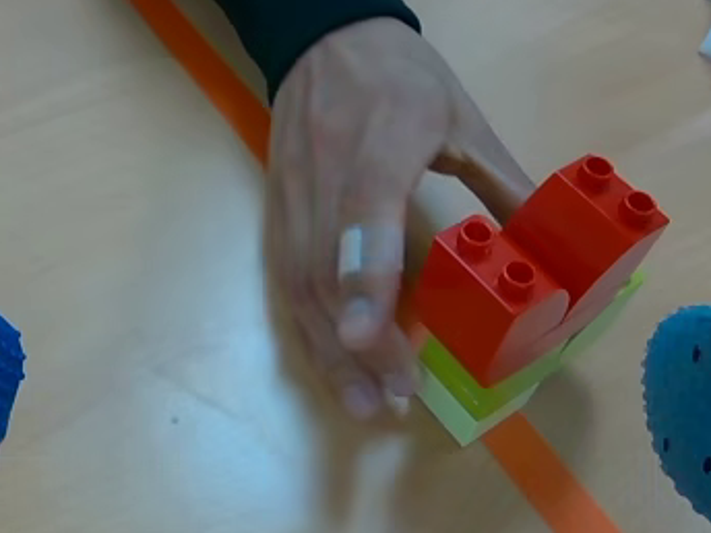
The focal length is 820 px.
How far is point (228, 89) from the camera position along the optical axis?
371 mm

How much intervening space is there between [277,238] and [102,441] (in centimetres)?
9.3

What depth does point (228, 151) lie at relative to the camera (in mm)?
349

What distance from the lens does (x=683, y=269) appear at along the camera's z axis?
1.113ft

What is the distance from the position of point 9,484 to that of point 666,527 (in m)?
0.217

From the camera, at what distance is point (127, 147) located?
34.5 centimetres

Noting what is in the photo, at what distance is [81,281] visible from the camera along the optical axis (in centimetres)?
30.4

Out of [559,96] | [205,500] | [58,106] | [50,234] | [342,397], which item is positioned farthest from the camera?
[559,96]

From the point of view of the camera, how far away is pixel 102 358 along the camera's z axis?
0.286 metres

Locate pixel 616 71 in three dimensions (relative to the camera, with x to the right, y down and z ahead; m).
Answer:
(0.123, -0.093, 0.406)

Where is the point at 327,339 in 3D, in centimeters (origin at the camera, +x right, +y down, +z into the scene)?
(-1.0, 2.5, 27.9)

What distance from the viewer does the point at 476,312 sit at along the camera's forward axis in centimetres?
23.9

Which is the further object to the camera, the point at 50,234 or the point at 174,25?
the point at 174,25

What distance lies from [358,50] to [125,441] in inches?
6.24

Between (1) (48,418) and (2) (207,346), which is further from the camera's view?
(2) (207,346)

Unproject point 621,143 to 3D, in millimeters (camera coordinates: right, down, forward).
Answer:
(117, -54, 377)

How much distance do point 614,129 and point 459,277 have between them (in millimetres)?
179

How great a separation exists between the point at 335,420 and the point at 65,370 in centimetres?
9.8

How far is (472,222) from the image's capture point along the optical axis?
9.45 inches

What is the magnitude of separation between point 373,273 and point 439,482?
3.25 inches

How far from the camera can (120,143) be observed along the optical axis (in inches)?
13.62

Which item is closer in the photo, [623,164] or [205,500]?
[205,500]

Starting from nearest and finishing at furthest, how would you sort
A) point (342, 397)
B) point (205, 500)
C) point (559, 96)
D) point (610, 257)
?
point (610, 257)
point (205, 500)
point (342, 397)
point (559, 96)
